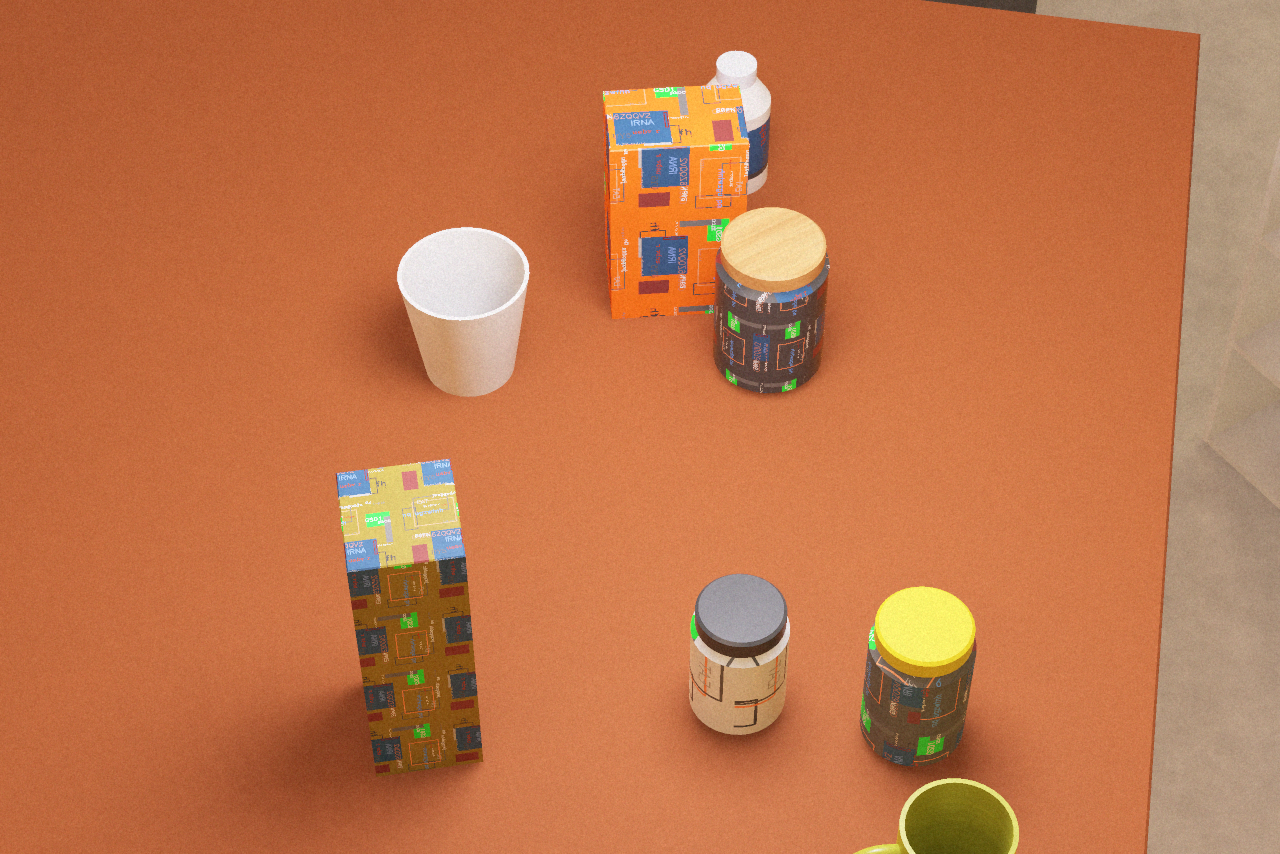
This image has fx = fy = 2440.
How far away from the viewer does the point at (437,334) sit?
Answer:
1.67 m
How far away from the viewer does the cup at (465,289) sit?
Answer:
1.74 m
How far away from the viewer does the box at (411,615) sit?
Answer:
1.40 m
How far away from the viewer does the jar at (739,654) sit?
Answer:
1.47 m
